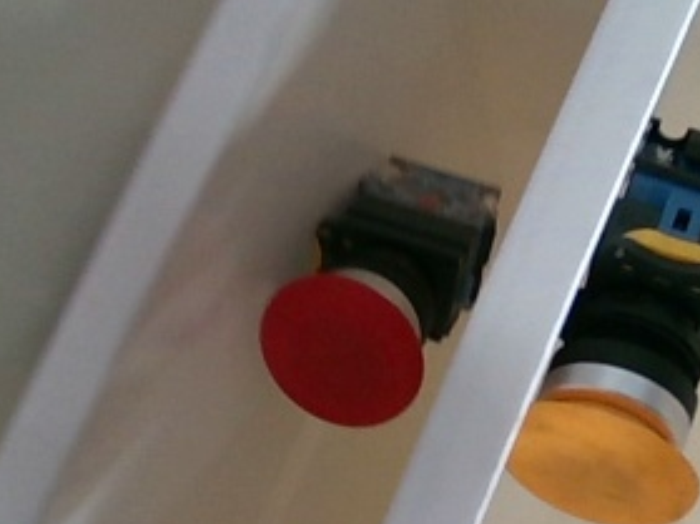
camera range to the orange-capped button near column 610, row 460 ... 189 millimetres
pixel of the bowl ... no bowl in this image
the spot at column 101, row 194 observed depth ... 259 millimetres
